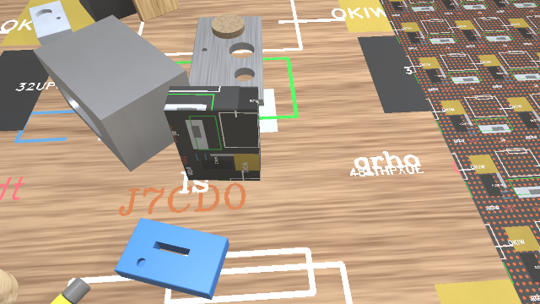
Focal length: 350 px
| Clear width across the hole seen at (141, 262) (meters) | 0.006 metres |
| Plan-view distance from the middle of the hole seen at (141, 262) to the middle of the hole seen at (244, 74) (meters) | 0.195 metres |
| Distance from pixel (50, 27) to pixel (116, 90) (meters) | 0.211 metres |
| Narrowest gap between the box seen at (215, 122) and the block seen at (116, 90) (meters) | 0.025 metres |
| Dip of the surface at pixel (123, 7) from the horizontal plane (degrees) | 90° |
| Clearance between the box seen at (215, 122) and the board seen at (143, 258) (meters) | 0.043 metres |
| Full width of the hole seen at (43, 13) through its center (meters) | 0.018 metres |
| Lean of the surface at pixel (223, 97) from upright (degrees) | 90° |
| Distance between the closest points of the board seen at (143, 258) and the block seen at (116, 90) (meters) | 0.052 metres |
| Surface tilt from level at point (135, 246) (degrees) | 0° |
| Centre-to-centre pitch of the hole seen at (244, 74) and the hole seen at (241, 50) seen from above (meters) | 0.038 metres |
